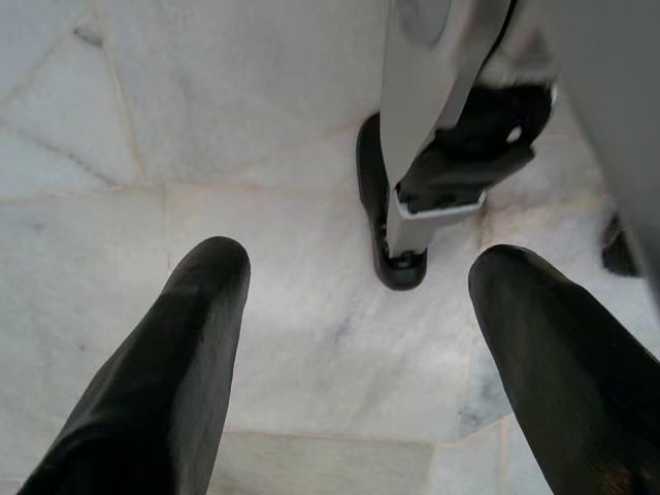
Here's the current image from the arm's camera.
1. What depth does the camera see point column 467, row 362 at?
0.536m
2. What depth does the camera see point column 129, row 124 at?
0.470m
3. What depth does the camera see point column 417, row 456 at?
0.570m
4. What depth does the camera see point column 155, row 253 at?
0.511m
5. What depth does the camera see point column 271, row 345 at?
0.541m
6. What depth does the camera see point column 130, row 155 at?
0.479m
